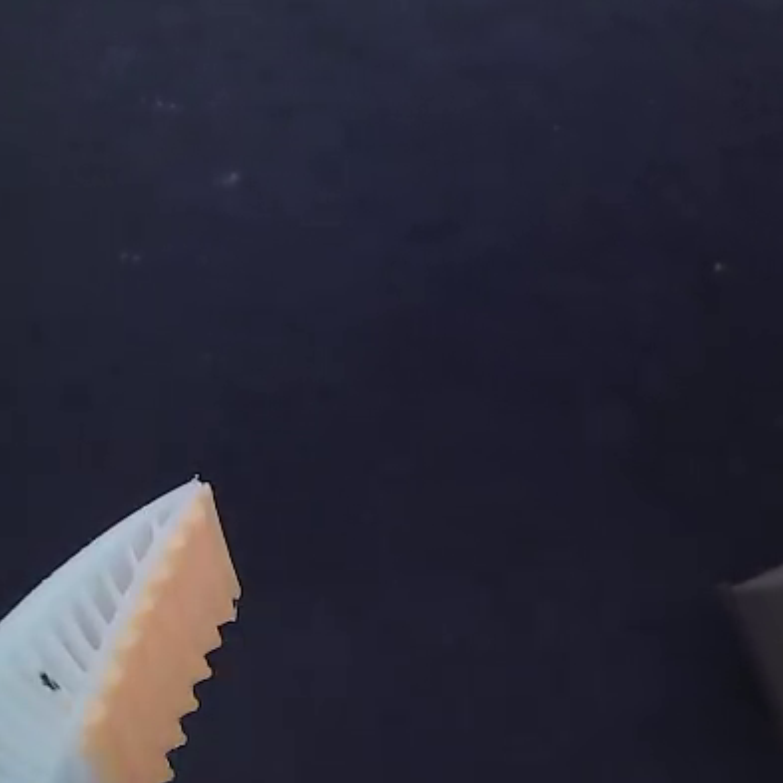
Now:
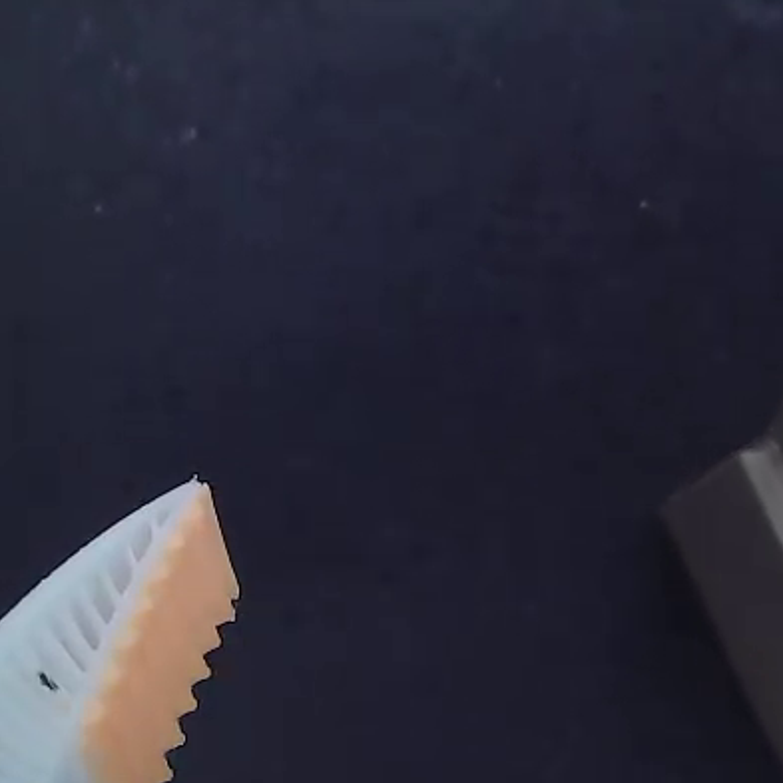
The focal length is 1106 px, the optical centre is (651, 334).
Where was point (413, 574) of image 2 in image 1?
[466, 655]
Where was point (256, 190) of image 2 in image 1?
[300, 242]
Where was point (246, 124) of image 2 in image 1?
[289, 169]
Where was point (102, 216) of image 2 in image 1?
[135, 264]
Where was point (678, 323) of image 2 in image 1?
[748, 395]
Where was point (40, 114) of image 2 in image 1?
[67, 150]
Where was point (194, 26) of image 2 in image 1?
[233, 59]
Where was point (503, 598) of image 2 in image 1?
[559, 680]
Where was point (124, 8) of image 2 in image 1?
[157, 37]
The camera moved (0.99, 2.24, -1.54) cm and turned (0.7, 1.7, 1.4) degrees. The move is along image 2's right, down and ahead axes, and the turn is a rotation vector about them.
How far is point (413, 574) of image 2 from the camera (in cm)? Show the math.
Match in image 1: (466, 655)
Lens distortion: too large to triangulate
Depth by eye ≈ 28.0 cm
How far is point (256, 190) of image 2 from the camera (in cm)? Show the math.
Match in image 1: (300, 242)
Lens distortion: too large to triangulate
Depth by eye ≈ 29.9 cm
